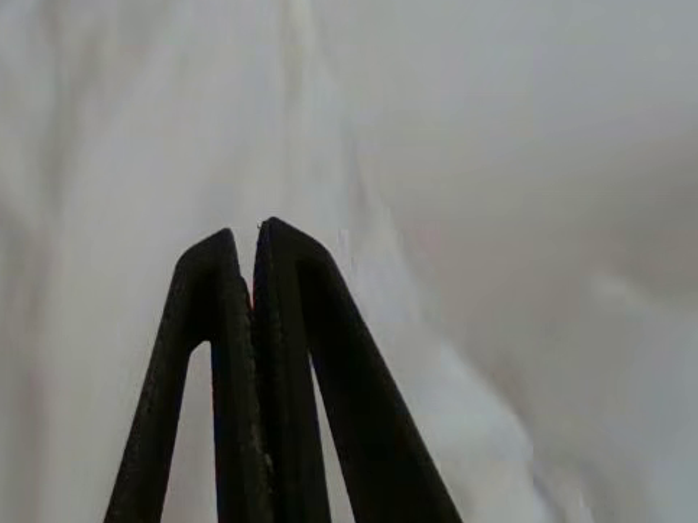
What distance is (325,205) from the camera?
0.28 m

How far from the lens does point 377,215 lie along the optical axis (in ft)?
0.96

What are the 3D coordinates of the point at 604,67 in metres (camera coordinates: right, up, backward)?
(0.086, 0.067, -0.353)

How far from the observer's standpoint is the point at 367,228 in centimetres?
28.7

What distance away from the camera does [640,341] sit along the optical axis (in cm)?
27.7

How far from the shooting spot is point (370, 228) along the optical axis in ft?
0.94

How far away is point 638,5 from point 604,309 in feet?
0.48

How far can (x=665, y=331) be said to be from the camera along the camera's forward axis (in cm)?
27.8

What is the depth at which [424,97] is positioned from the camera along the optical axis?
0.33 m

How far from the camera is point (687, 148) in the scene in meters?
0.32

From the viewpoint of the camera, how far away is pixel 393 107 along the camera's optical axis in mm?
324

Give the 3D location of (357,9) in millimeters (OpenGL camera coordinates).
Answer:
(2, 89, -343)

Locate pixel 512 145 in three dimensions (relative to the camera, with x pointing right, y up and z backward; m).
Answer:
(0.051, 0.038, -0.326)
